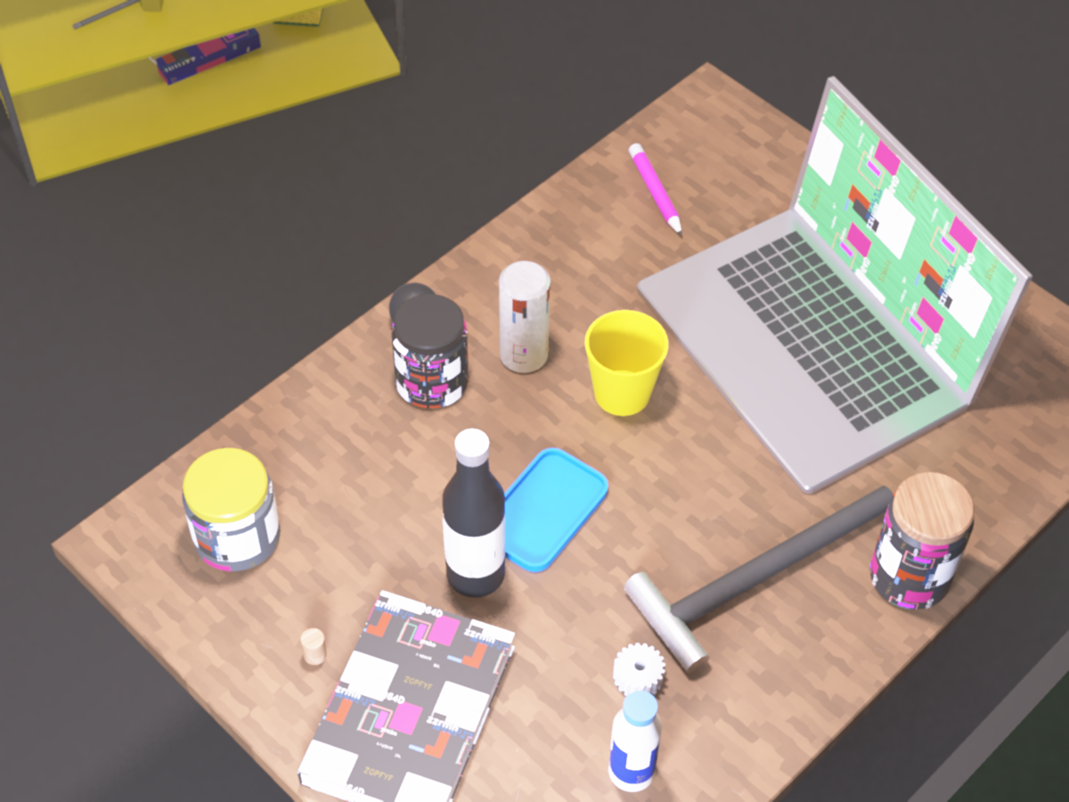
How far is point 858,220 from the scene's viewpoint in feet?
6.629

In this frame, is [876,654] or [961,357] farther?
[961,357]

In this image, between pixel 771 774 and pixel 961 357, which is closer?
pixel 771 774

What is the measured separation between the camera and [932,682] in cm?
256.8

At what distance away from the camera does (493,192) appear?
3098mm

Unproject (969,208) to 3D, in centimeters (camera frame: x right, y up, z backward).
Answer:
(73.6, 32.6, -309.0)

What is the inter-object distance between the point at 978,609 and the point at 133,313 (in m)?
1.392

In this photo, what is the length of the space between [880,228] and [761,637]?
483 millimetres

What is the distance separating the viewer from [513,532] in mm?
1877

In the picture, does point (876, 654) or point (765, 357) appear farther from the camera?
point (765, 357)

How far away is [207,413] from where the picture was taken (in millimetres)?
2823

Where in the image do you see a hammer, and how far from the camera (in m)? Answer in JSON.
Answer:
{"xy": [743, 578], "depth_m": 1.823}

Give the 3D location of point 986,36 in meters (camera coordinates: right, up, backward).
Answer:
(0.825, 0.666, -3.336)

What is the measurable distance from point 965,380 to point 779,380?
0.198 m

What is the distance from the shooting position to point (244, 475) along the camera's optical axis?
179.5 cm

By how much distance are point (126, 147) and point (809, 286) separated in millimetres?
1509

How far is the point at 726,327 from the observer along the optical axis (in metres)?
2.025

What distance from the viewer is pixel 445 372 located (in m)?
1.918

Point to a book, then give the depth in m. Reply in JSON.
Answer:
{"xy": [407, 706], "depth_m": 1.733}
